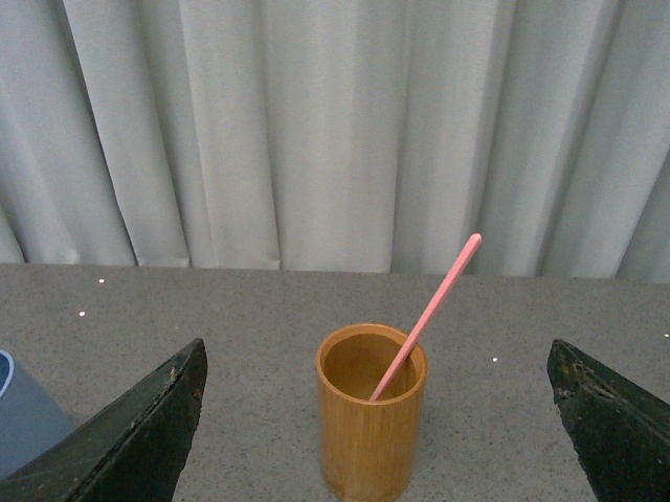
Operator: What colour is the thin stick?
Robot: Pink
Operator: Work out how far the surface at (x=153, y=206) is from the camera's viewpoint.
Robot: about 587mm
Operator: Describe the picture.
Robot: A cup with a thin stick leaning in it stands on a dark surface in front of a pale curtain, with a bluish container at the left edge and dark gripper fingers at both sides.
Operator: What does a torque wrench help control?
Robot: How tightly a bolt is turned
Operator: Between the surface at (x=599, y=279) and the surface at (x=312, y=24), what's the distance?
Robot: about 541mm
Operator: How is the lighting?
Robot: Soft and even
